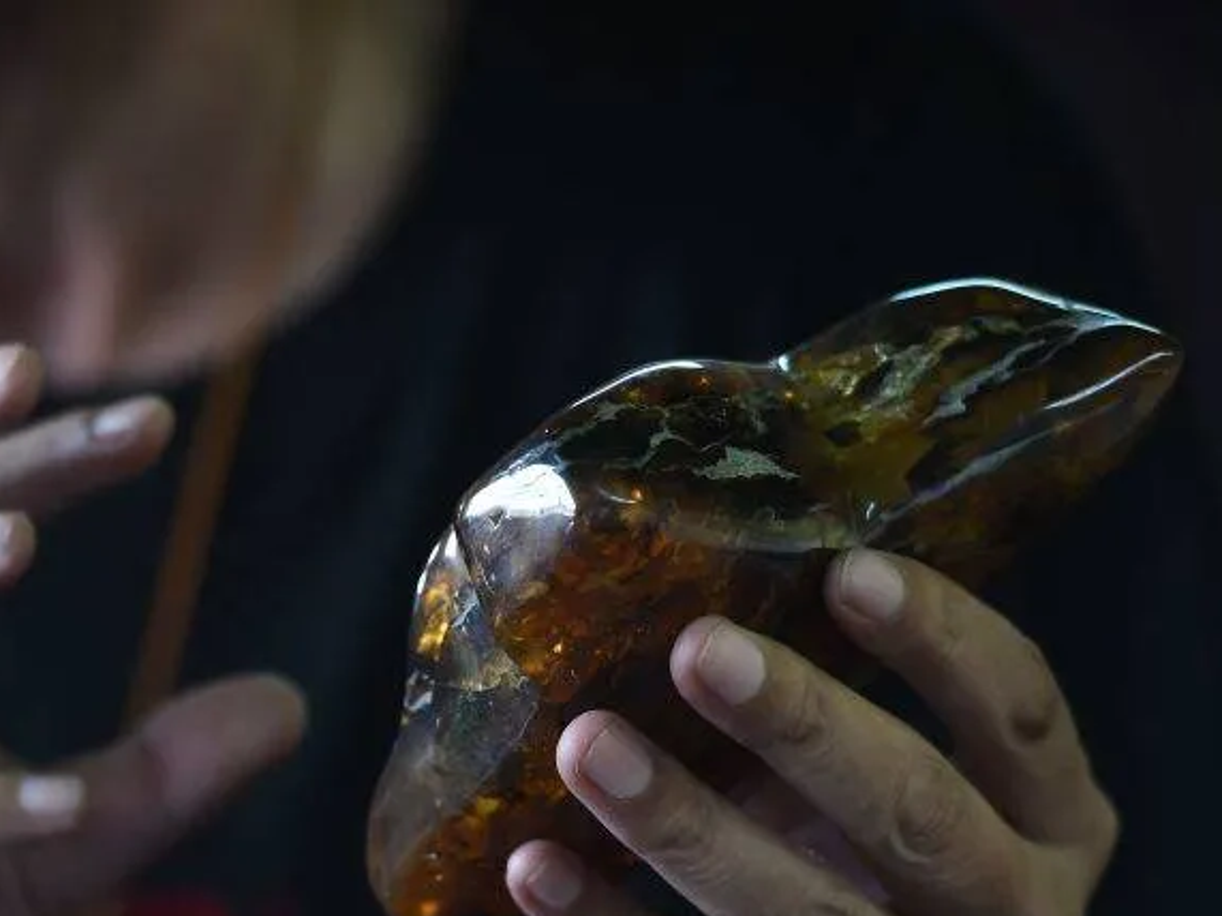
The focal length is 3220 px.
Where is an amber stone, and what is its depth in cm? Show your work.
Position in the image: (722, 542)
Endpoints: (375, 799), (1083, 304)
Apparent size = √((1083 - 375)² + (799 - 304)²) = 864 px
Actual size ≈ 15.9 cm
Depth = focal length × actual size / apparent size = 3220 × 15.9 / 864 = 59.3 cm
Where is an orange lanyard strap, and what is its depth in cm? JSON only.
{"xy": [153, 685], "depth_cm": 82.5}
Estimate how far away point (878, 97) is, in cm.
84.3
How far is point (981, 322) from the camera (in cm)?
59.7
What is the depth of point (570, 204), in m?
0.851
